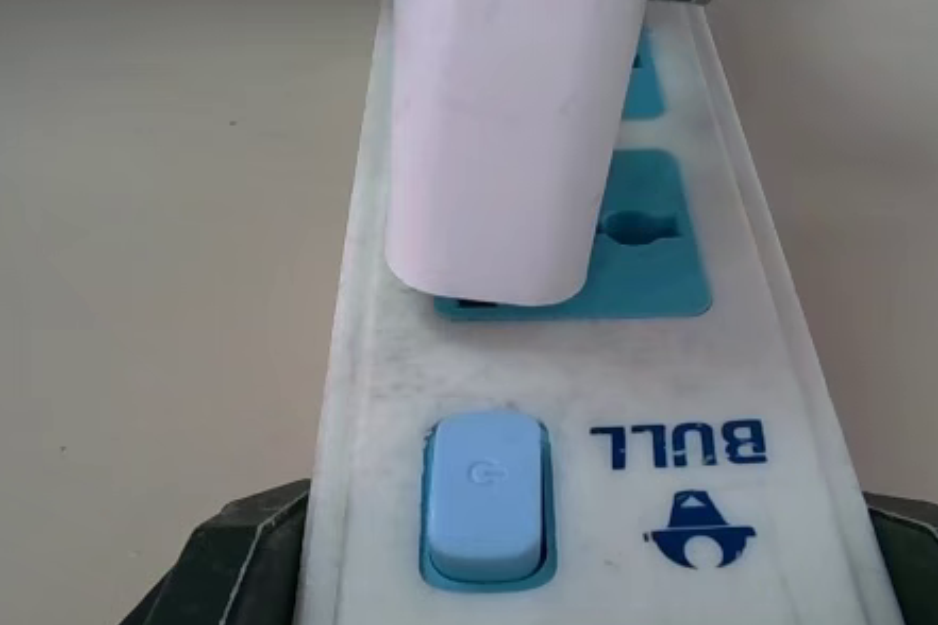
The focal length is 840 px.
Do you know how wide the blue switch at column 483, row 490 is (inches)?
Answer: 0.4in
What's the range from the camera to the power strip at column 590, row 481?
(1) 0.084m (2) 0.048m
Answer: (1) 0.084m
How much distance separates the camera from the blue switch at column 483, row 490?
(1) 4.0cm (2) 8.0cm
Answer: (2) 8.0cm
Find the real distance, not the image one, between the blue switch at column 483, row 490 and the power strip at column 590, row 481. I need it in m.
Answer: 0.011m
